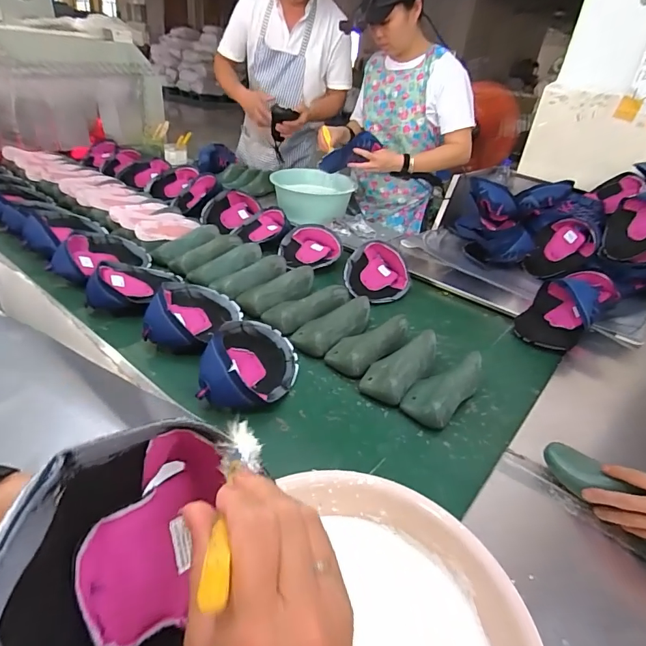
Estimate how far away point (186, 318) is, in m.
0.85
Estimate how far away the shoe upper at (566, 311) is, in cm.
100.4
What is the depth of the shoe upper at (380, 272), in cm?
116.0
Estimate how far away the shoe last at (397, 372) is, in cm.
84.8
